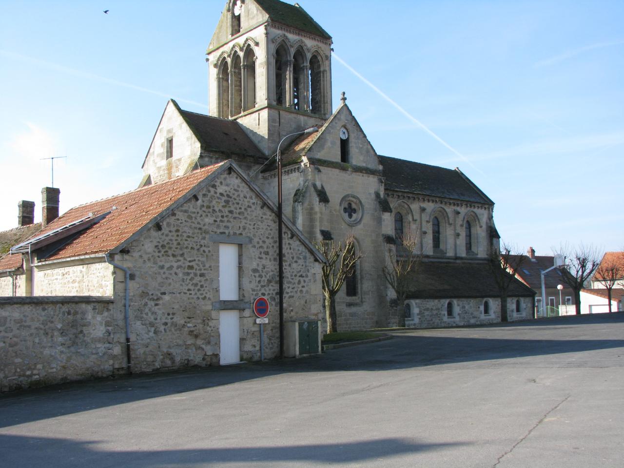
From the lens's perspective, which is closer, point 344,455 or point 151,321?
point 344,455

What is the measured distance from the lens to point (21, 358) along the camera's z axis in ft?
43.8

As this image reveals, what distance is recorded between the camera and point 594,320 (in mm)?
35250

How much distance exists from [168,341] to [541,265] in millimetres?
50577

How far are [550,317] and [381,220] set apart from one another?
16.4 meters

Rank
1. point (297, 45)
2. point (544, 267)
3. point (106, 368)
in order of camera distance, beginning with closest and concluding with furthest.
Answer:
point (106, 368), point (297, 45), point (544, 267)

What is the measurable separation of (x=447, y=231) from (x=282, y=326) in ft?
85.3

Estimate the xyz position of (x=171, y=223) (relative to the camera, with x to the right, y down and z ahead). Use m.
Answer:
(-3.64, -0.27, 16.45)

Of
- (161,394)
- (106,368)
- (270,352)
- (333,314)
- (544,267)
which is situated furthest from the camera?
(544,267)

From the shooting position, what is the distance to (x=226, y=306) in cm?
1762

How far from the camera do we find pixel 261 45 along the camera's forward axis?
116ft

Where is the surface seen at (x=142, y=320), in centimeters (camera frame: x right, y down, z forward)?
(-416, 212, 1555)

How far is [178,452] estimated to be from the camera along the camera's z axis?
740cm

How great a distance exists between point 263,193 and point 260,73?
720 inches

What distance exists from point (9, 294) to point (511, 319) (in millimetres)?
32032

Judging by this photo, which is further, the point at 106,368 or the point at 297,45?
the point at 297,45

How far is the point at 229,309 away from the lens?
1777cm

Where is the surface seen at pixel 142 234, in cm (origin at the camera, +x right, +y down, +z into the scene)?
(-421, 2, 1576)

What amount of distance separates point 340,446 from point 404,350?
42.5 ft

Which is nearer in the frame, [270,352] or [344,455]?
[344,455]

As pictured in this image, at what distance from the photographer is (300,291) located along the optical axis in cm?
1994

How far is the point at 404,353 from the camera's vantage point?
19.2 meters

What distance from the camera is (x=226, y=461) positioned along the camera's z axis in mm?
6883
